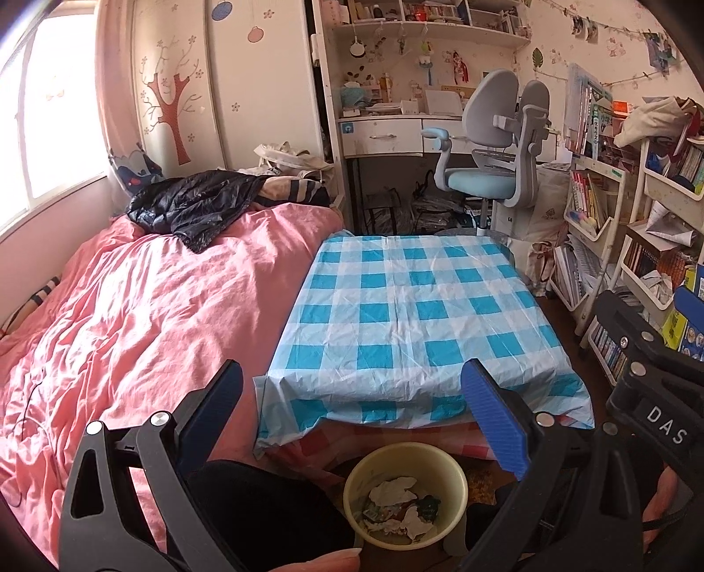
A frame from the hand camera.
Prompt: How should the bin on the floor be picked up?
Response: Grip it by the rim and keep it upright so that nothing inside spills out.

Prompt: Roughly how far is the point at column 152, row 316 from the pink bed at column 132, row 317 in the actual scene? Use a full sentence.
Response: distance from the point at column 152, row 316 to the pink bed at column 132, row 317 is roughly 88 mm

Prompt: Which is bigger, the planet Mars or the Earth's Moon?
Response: Mars

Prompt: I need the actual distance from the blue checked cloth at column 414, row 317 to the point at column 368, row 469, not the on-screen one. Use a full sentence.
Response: distance from the blue checked cloth at column 414, row 317 to the point at column 368, row 469 is roughly 309 mm

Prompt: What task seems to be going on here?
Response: Someone seems to be tidying a bedroom with hand-held grippers, perhaps clearing rubbish into a bin.

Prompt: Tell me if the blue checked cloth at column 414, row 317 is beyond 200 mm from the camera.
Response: yes

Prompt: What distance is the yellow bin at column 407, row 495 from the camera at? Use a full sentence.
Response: The estimated depth of the yellow bin at column 407, row 495 from the camera is 482 mm.

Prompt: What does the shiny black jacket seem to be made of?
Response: Smooth synthetic fabric, possibly nylon

